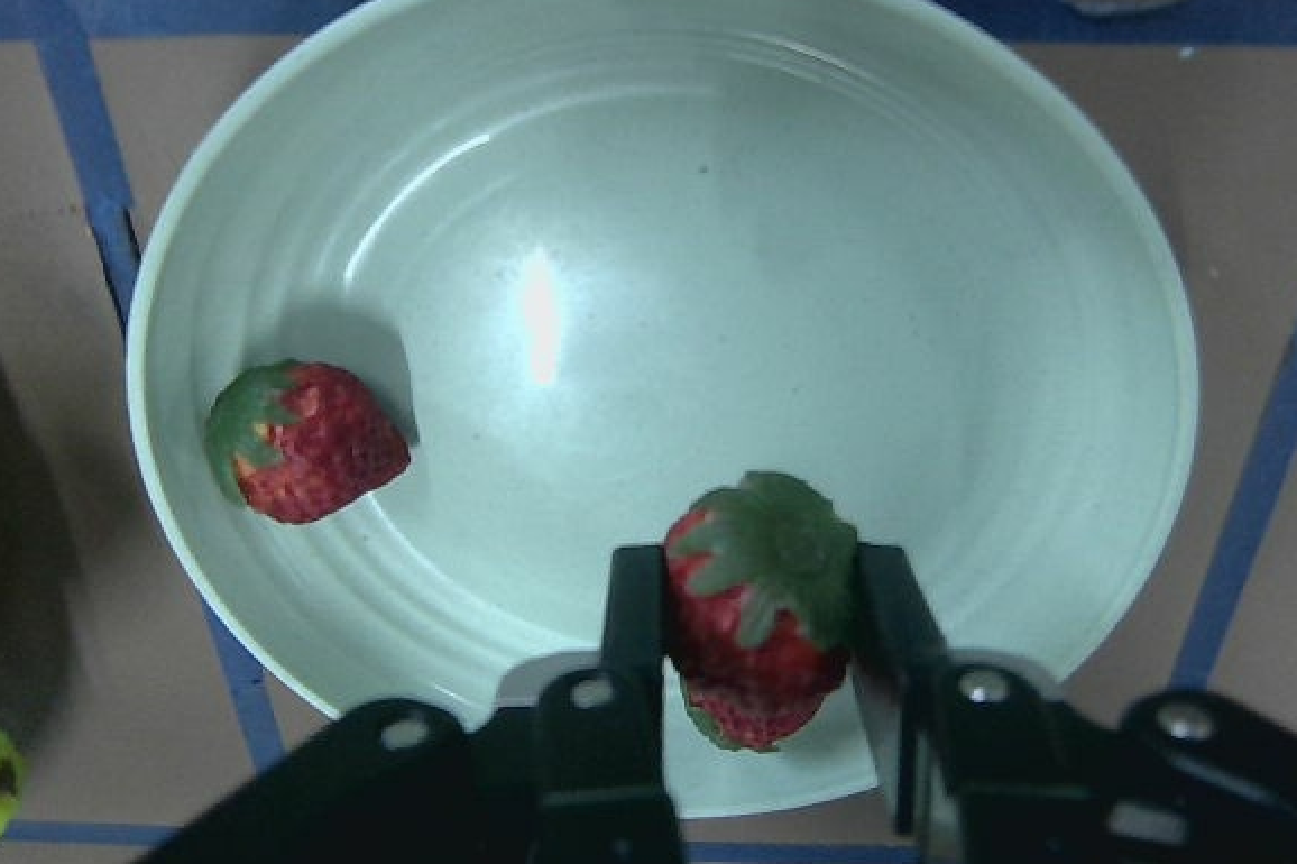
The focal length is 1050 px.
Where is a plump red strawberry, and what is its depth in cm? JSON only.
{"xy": [301, 440], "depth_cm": 19.3}
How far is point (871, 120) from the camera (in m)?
0.178
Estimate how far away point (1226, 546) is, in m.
0.239
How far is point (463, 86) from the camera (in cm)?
17.2
